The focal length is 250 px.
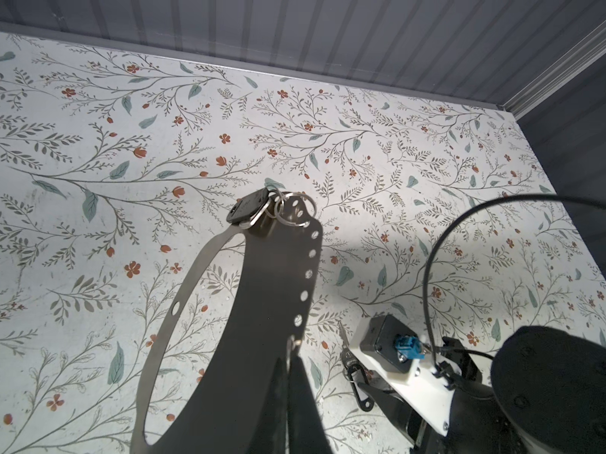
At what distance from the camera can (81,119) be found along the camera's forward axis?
320mm

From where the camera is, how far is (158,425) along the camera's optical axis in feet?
0.772

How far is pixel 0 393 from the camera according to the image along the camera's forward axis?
0.207 m

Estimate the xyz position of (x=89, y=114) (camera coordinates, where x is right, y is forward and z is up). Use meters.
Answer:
(-0.290, 0.327, 0.143)

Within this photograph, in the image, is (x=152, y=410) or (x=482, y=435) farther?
(x=152, y=410)

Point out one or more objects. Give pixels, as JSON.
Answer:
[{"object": "keyring", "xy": [252, 207]}]

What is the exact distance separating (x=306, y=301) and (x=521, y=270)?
0.523 metres

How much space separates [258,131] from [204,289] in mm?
245

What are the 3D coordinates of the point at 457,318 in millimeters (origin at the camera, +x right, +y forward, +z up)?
(226, 393, -126)

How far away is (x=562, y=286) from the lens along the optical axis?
1.606 ft

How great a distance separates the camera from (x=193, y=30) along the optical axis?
1.386ft

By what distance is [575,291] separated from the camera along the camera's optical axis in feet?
1.621

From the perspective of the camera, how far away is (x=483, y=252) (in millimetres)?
461

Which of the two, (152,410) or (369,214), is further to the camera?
(369,214)

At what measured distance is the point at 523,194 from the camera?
562 mm

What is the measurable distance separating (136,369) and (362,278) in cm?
28.6

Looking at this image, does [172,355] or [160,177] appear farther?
[160,177]

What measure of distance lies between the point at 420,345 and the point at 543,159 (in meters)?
0.721
